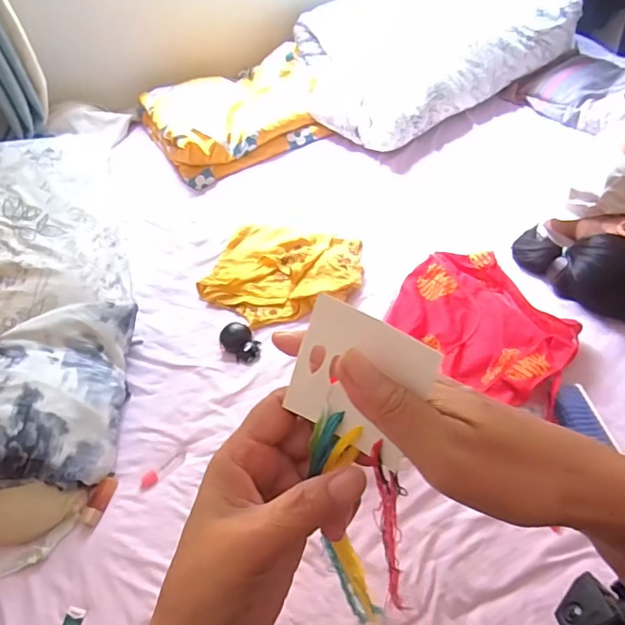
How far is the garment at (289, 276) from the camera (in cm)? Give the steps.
Opposite edges: (207, 274), (358, 288)
True span ≈ 34.6 cm
Apparent span = √((358 − 207)² + (288 − 274)²) = 152 px
Focal length ≈ 500 px
Distance from the camera = focal length × true span ÷ apparent span = 500 × 34.6 ÷ 152 = 113.8 cm
